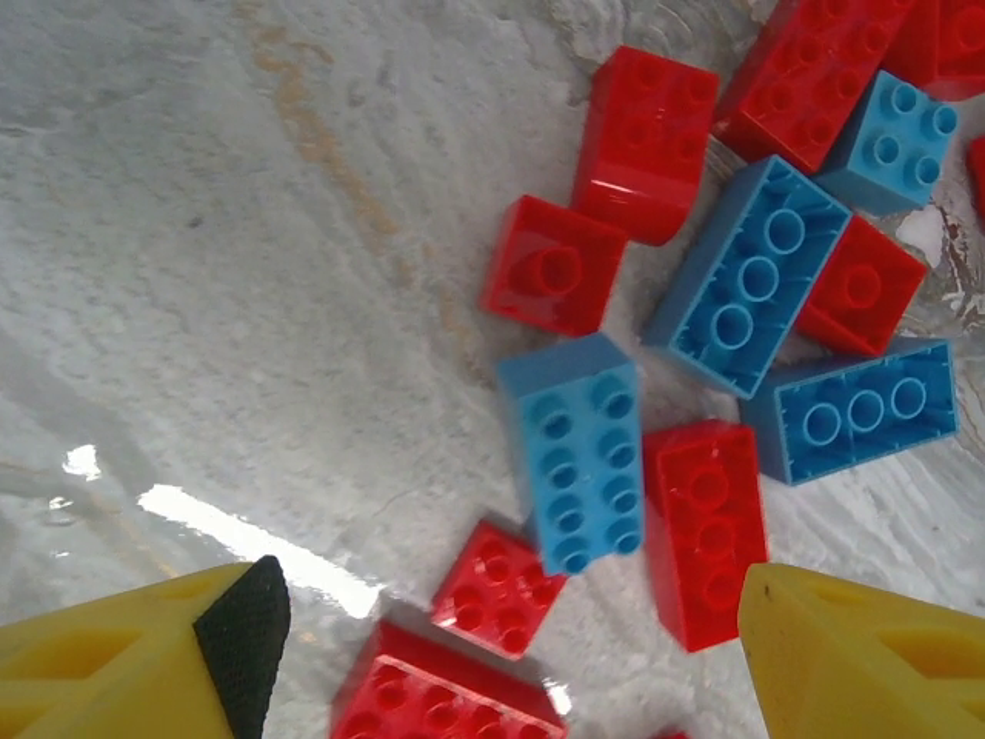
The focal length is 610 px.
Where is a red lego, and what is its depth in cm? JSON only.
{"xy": [648, 123], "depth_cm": 16.6}
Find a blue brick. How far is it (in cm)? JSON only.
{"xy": [741, 288], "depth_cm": 17.2}
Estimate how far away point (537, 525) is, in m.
0.164
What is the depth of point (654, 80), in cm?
16.5
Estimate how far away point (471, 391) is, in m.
0.183
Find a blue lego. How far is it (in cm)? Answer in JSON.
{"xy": [884, 162], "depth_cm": 18.0}
